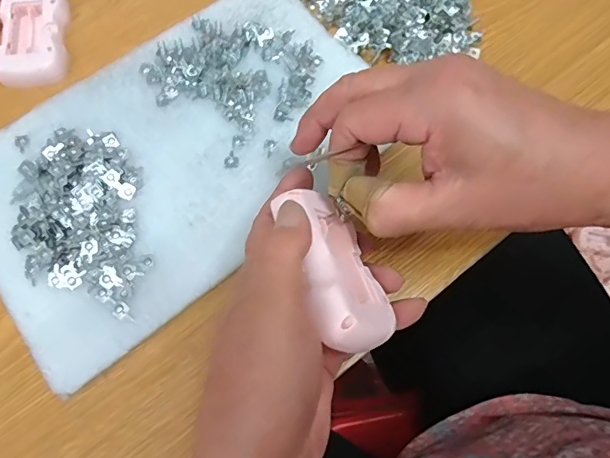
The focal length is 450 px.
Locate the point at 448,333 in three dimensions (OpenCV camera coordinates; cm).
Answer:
(17.4, 12.8, 59.2)

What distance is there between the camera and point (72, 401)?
0.859ft

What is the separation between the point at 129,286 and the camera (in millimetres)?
278

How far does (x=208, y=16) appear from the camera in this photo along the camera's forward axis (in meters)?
0.35

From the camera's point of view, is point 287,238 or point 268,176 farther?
point 268,176

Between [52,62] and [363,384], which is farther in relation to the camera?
[363,384]

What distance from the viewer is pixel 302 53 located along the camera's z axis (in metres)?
0.35

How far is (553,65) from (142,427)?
1.329ft

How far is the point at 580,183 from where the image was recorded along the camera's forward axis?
0.20 metres

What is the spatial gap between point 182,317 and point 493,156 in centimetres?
19.9

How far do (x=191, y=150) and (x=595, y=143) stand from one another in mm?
231

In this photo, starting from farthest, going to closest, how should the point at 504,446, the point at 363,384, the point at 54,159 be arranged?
the point at 363,384 → the point at 504,446 → the point at 54,159

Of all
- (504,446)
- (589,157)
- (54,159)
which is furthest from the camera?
(504,446)

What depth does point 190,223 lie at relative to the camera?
0.974 feet

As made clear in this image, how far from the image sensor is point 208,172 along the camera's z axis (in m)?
0.31

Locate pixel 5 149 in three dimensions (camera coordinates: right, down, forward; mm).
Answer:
(-215, -57, 298)

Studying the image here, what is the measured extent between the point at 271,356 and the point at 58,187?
8.08 inches

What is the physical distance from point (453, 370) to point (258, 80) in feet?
1.43

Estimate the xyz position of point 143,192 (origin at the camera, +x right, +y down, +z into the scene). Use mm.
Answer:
(-111, -25, 298)

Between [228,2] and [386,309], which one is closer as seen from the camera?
[386,309]

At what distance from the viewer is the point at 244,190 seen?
1.010 ft

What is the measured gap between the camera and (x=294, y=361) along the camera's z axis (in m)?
0.18

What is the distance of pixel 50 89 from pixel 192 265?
186mm
